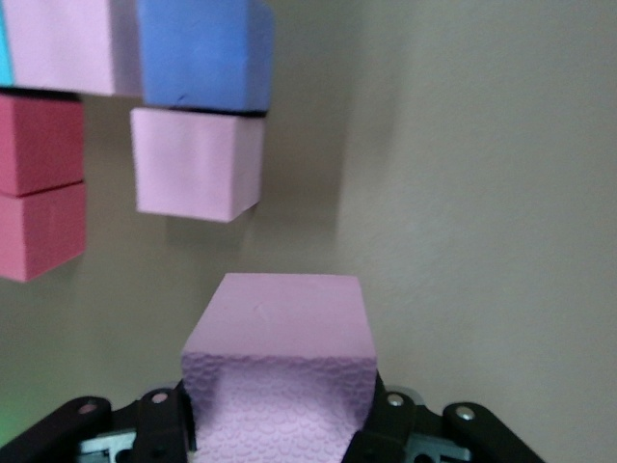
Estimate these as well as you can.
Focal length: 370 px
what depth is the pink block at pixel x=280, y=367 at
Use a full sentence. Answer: From the look of it, the pink block at pixel x=280, y=367 is 110 mm from the camera.
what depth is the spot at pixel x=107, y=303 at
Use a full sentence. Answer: From the look of it, the spot at pixel x=107, y=303 is 320 mm from the camera.
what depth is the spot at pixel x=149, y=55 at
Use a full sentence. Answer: From the look of it, the spot at pixel x=149, y=55 is 199 mm from the camera.
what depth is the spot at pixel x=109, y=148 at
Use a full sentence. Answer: From the look of it, the spot at pixel x=109, y=148 is 278 mm from the camera.
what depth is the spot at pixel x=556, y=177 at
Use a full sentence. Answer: From the look of it, the spot at pixel x=556, y=177 is 244 mm from the camera.
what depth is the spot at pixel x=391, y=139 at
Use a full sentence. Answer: From the look of it, the spot at pixel x=391, y=139 is 250 mm from the camera.
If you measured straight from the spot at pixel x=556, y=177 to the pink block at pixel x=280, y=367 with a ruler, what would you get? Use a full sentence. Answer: Measured point to point, the spot at pixel x=556, y=177 and the pink block at pixel x=280, y=367 are 230 mm apart.
